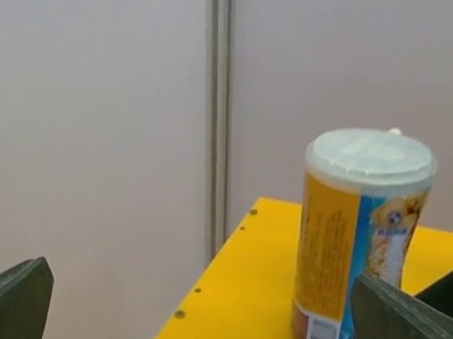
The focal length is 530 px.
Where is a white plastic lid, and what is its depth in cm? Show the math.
Pixel: (380, 163)
Endpoints: (307, 162), (436, 162)
Apparent size = 436 - 307 = 129 px
Real size ≈ 6.4 cm
Depth = focal length * real size / apparent size = 530 * 6.4 / 129 = 26.3 cm
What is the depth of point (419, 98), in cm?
66.7
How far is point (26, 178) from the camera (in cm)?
54.1
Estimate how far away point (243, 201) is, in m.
0.874
